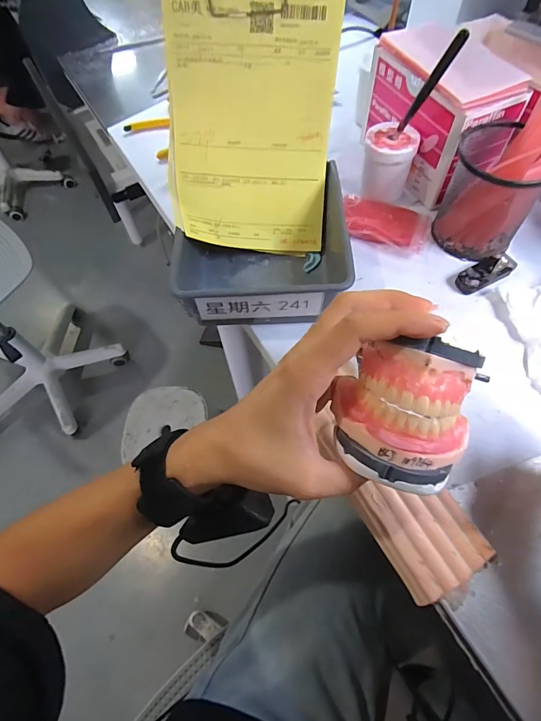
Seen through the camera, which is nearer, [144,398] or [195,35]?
[195,35]

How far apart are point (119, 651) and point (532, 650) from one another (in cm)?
104.8

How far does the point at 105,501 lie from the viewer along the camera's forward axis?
0.25 metres

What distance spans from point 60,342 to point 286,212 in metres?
1.18

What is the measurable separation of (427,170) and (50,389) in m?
1.18

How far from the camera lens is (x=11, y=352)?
943 mm

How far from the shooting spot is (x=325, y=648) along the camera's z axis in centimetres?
40.9

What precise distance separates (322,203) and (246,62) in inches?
5.49

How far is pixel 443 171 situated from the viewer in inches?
16.17

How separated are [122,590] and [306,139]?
1.12 m

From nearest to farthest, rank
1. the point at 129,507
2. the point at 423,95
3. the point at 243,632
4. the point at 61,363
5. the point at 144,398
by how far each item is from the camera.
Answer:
the point at 129,507
the point at 423,95
the point at 243,632
the point at 144,398
the point at 61,363

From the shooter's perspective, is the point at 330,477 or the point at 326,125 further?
the point at 326,125

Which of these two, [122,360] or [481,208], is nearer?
[481,208]

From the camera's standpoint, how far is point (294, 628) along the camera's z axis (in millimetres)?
420

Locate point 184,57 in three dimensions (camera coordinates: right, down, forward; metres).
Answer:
(-0.076, -0.267, 0.342)

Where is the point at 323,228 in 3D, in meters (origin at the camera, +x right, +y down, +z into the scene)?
(0.056, -0.139, 0.411)

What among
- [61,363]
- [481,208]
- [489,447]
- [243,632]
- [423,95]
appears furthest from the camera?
[61,363]

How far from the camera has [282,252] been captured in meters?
0.42

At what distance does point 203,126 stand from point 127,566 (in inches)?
41.95

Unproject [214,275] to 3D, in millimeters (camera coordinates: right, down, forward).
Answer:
(-59, -91, 412)

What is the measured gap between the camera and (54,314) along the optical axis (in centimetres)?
131.9

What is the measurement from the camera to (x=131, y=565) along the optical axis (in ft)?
3.40

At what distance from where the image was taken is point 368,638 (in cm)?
43.8
